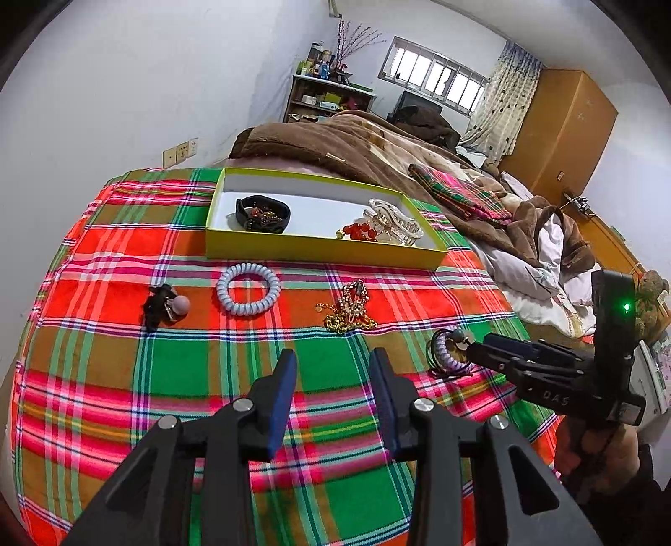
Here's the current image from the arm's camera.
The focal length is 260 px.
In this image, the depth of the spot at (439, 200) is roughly 0.681 m.
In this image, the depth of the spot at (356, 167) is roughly 0.506 m.
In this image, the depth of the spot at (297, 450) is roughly 0.137 m.
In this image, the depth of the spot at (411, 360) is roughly 0.210 m.
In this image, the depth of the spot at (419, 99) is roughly 1.882 m.
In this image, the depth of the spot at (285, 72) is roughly 1.468 m.
